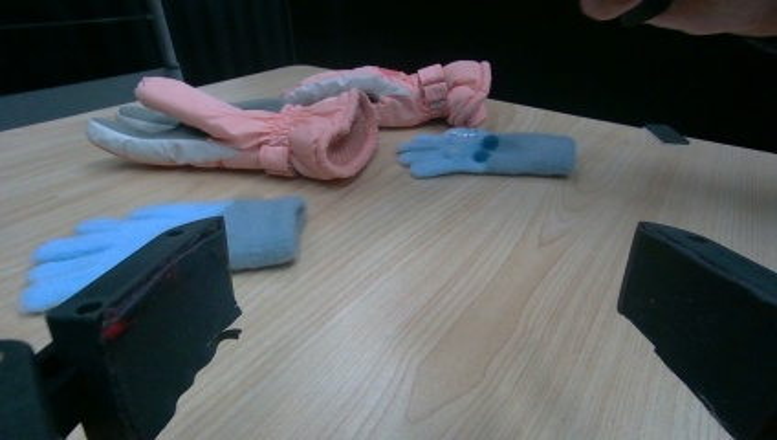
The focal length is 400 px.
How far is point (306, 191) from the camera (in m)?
0.27
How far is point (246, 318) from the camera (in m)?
0.17
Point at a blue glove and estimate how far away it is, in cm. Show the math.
Position in the image: (468, 151)
Endpoints: (398, 153), (574, 151)
Apparent span = √((574 − 398)² + (153 − 151)²) = 176 px
Real span ≈ 13.1 cm
Distance = focal length × real span / apparent span = 400 × 13.1 / 176 = 29.8 cm
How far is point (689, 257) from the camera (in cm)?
7.0
